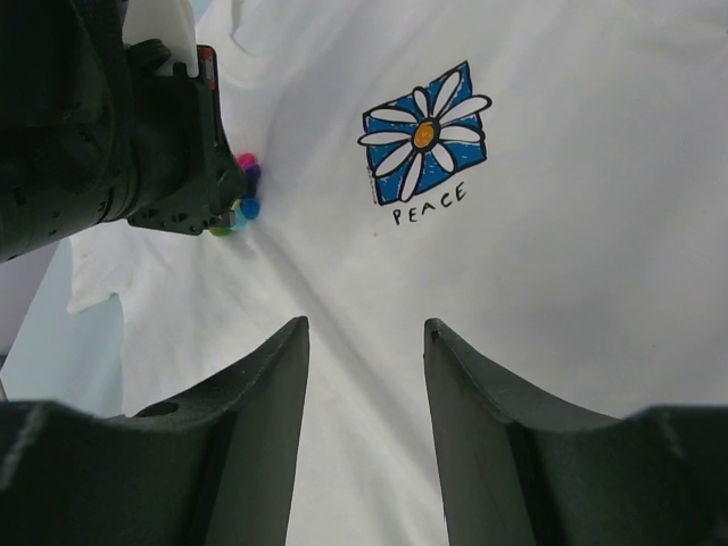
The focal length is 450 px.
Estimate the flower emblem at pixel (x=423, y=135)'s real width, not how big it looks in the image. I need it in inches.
~3.2 inches
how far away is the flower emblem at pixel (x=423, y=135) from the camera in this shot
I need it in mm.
~271 millimetres
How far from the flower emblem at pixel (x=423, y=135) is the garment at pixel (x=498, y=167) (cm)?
~5.6 centimetres
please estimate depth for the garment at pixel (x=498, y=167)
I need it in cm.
~23.8 centimetres
